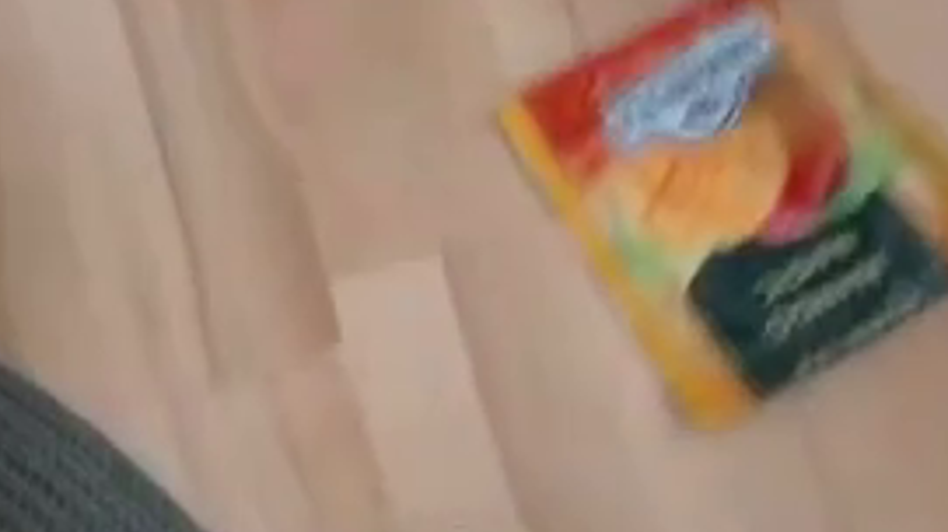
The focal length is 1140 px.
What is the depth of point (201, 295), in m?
0.23
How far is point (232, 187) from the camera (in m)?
0.23
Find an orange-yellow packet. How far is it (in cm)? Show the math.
Pixel: (774, 208)
Endpoints: (660, 21), (865, 342)
Size in the image = sqrt((865 - 660)^2 + (342 - 21)^2) = 381 px
True size: about 7.1 cm
Depth = focal length * true size / size in the image = 1140 * 7.1 / 381 = 21.2 cm
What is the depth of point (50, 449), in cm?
22.1
